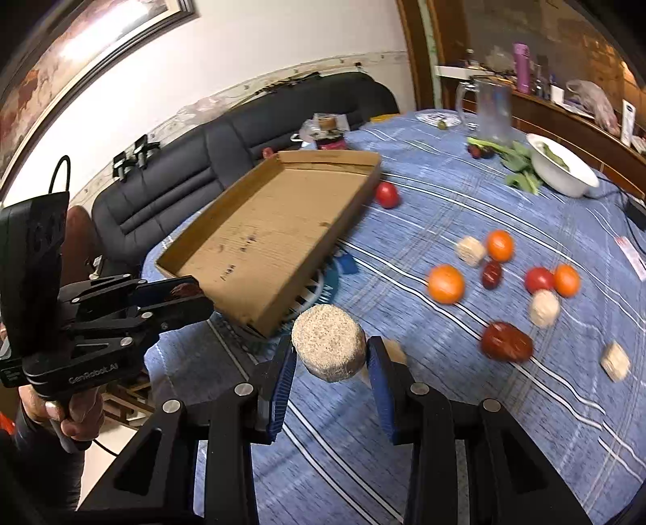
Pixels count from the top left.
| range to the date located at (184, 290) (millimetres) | 161 |
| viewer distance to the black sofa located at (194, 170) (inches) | 39.1 |
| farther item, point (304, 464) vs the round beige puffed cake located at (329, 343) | point (304, 464) |
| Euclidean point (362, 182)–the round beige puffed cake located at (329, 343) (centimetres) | 24.2 |
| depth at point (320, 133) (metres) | 0.422 |
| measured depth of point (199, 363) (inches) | 8.2 |
